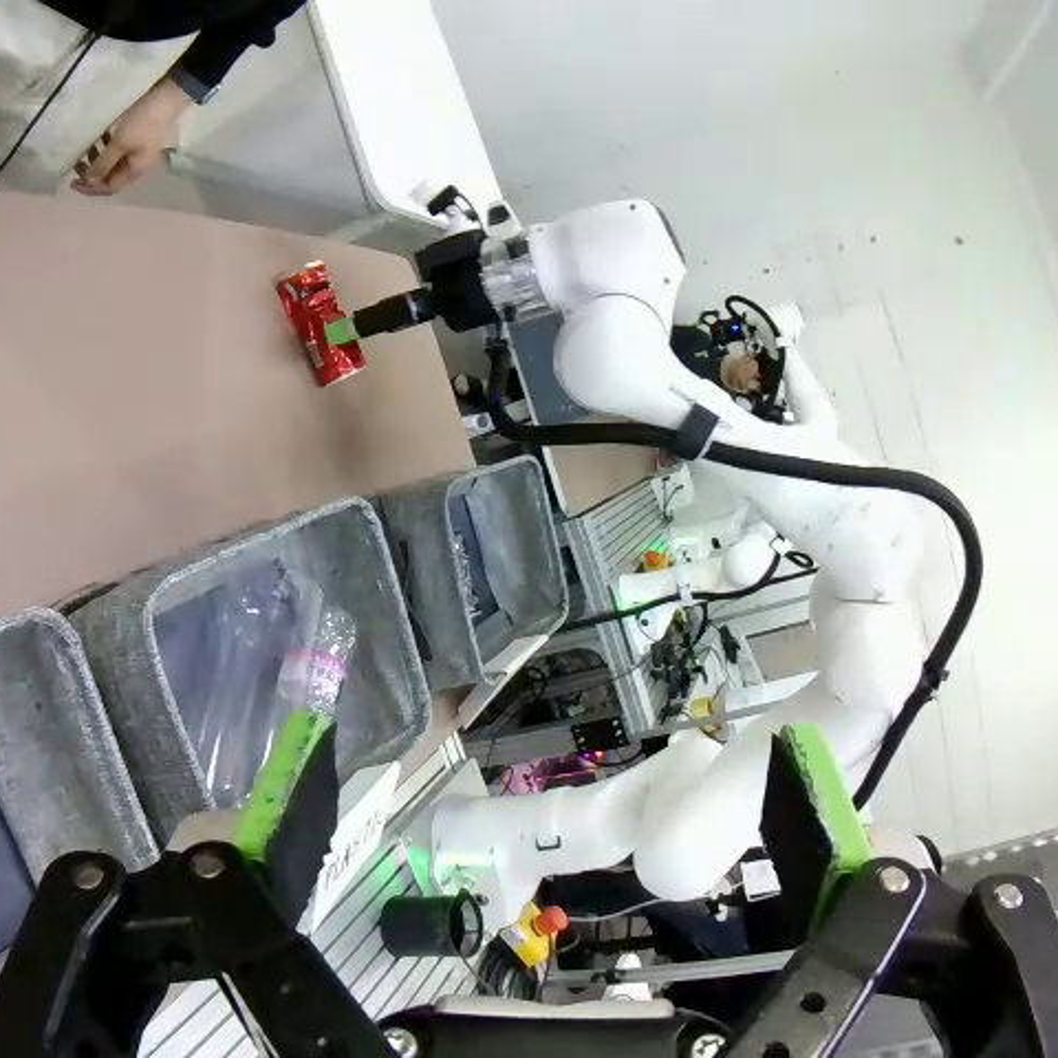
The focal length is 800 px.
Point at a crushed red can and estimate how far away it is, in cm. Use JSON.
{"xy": [307, 292], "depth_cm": 78.8}
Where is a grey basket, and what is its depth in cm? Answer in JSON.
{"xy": [503, 497], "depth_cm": 105.4}
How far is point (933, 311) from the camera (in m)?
3.174
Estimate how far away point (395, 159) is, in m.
1.168
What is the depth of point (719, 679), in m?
2.503
